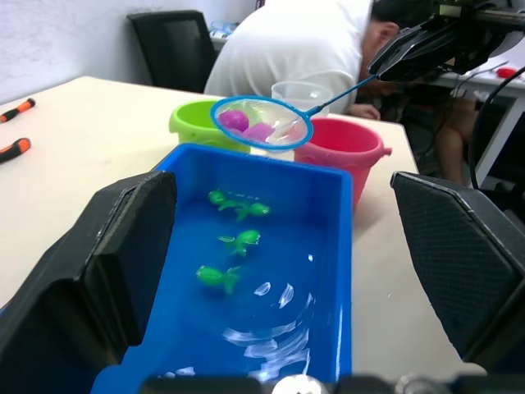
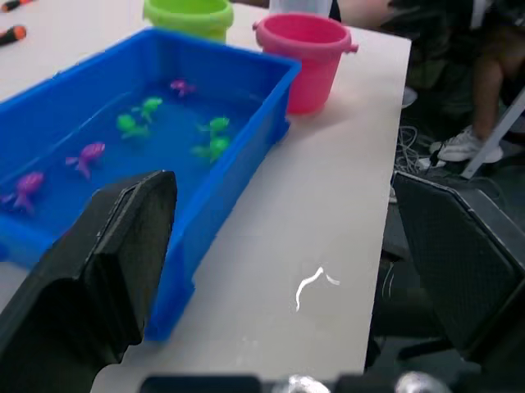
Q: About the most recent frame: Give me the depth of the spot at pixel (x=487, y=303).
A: Looks like 61 mm.
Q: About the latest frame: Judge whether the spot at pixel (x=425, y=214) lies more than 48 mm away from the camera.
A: Yep.
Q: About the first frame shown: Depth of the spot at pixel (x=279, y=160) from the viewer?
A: 330 mm.
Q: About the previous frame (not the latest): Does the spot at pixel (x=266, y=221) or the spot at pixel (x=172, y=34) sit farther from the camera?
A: I think the spot at pixel (x=172, y=34).
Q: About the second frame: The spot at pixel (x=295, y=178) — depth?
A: It's roughly 320 mm from the lens.
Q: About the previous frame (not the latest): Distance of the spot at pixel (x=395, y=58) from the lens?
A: It's roughly 261 mm from the lens.
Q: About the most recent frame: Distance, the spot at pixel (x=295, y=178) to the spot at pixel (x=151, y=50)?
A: I get 224 mm.
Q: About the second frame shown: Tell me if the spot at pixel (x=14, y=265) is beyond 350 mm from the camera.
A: Nope.
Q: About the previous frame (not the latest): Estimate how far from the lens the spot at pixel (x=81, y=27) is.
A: Maybe 776 mm.
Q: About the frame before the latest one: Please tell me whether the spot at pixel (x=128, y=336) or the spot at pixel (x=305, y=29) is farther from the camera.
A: That would be the spot at pixel (x=305, y=29).
